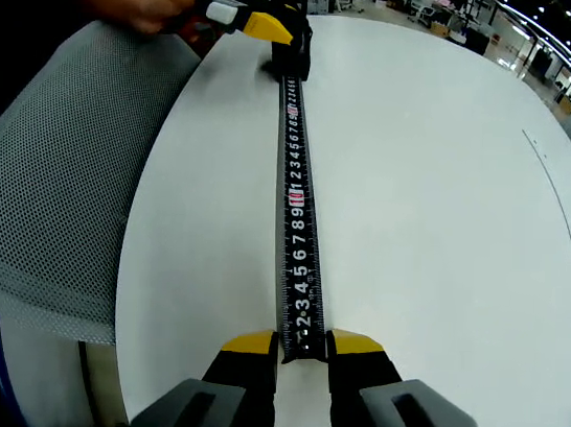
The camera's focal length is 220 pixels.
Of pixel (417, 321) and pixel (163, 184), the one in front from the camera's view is pixel (417, 321).
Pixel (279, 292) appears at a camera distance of 0.129 meters.
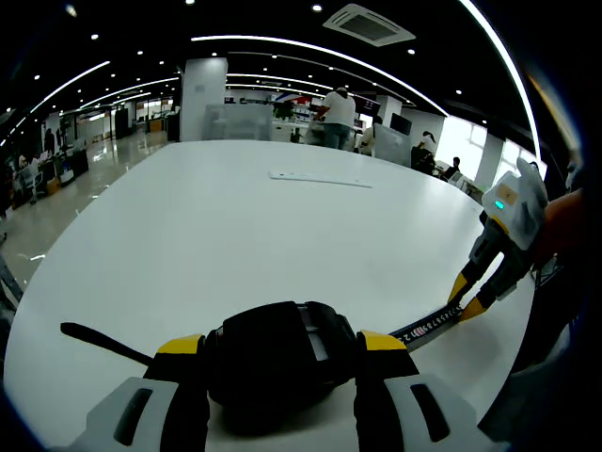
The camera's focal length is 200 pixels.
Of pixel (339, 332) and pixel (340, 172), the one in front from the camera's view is pixel (339, 332).
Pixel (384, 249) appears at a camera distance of 0.288 meters.
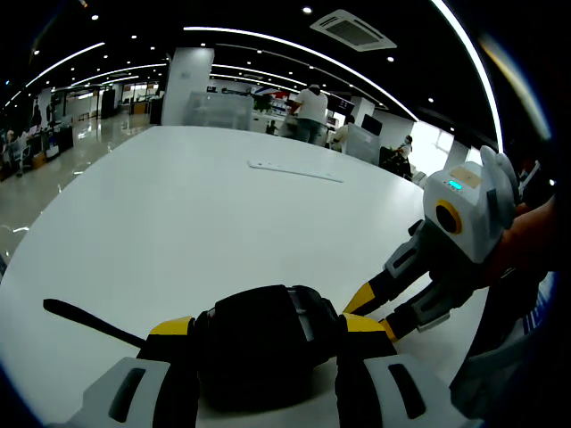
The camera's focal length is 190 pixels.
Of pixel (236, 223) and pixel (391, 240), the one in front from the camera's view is pixel (236, 223).
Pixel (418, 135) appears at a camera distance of 4.572 meters.
